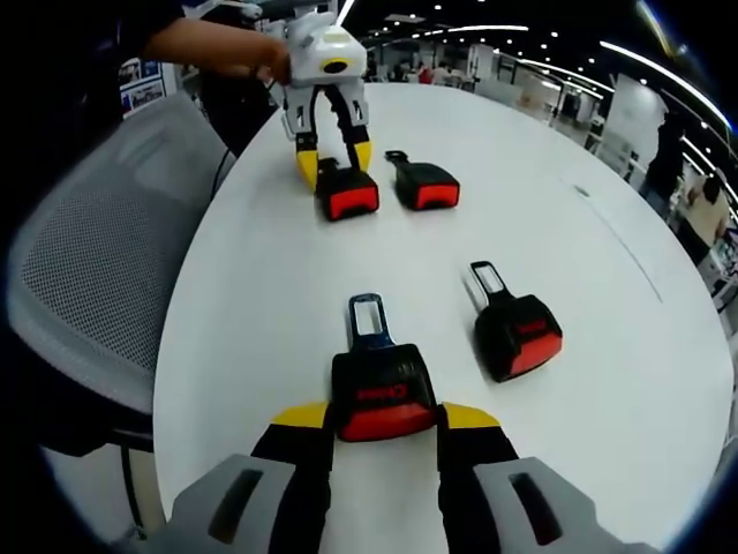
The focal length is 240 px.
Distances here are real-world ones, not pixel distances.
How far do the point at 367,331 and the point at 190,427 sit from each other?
0.148 meters

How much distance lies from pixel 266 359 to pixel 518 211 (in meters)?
0.301

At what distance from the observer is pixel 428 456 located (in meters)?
0.112

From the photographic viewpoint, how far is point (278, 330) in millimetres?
160

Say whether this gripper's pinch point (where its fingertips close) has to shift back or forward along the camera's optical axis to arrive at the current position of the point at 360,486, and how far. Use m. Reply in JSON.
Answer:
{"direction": "back", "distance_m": 0.024}

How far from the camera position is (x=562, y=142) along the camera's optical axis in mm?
575

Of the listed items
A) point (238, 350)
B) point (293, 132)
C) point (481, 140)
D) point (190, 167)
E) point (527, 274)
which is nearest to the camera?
point (238, 350)

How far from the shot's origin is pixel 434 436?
11.9 cm

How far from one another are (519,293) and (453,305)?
2.47 inches

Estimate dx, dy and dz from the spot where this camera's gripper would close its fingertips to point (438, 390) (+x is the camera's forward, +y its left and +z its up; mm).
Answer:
(11, -33, -1)

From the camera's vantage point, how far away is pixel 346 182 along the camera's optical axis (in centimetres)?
21.9

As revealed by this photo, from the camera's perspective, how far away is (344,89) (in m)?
0.209

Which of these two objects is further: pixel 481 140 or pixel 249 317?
pixel 481 140

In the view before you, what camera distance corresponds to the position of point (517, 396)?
130mm

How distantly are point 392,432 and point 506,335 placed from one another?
0.083 meters

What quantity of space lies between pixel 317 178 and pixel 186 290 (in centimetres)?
18.1

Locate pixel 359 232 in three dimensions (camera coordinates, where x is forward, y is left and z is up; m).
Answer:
(0.221, 0.017, 0.050)

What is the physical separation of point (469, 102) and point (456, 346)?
43.55 inches

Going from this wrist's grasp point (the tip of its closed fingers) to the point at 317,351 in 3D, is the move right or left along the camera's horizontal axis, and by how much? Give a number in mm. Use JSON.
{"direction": "left", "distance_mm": 43}

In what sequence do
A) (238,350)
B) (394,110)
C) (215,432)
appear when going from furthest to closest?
(394,110) → (238,350) → (215,432)

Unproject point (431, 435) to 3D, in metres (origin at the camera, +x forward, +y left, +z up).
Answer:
(0.120, -0.031, -0.085)

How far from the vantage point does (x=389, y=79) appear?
3.623 meters

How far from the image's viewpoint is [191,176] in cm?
26.9

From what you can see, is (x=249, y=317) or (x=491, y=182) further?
(x=491, y=182)

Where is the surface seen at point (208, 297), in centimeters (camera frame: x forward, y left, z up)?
(17.6, 14.7, -0.9)

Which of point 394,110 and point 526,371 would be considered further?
point 394,110

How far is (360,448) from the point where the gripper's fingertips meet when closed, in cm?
3.3
